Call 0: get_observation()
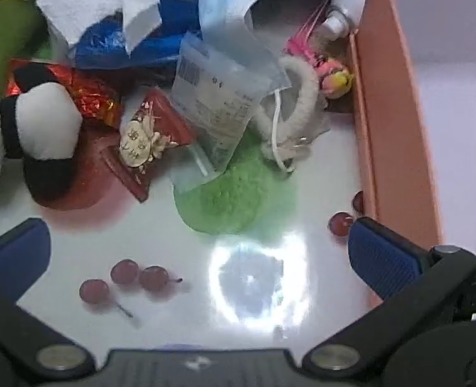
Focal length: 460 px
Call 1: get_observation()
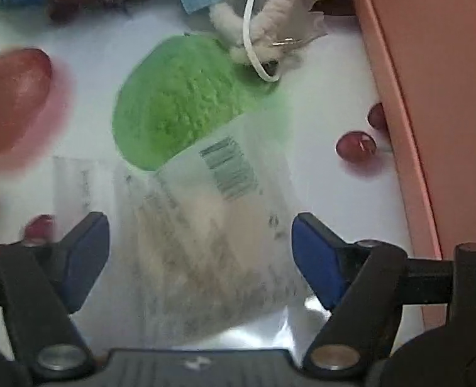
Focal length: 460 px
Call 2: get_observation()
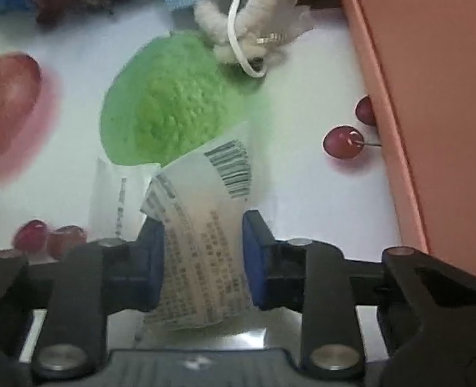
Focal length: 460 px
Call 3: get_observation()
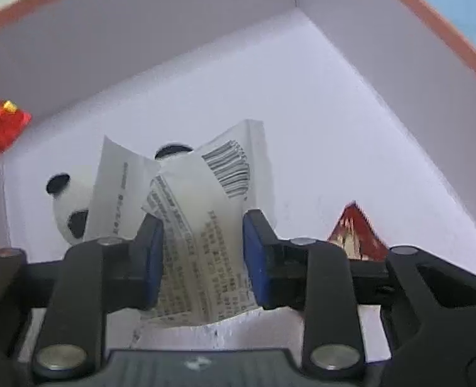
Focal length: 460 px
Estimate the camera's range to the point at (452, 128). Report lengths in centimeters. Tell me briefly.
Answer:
Close to 25.6 cm.
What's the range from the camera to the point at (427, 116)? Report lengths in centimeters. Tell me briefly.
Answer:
About 27.9 cm from the camera.
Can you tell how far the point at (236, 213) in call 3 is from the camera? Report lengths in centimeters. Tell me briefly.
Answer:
14.6 cm or so.
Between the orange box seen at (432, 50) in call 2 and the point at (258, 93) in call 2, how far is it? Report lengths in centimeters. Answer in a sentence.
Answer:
My estimate is 11.4 cm.
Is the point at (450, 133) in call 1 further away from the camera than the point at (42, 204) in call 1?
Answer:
Nope
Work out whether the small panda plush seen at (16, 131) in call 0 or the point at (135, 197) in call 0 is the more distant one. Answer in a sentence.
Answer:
The more distant is the point at (135, 197) in call 0.
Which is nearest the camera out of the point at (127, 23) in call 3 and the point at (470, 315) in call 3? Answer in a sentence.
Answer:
The point at (470, 315) in call 3 is nearer the lens.
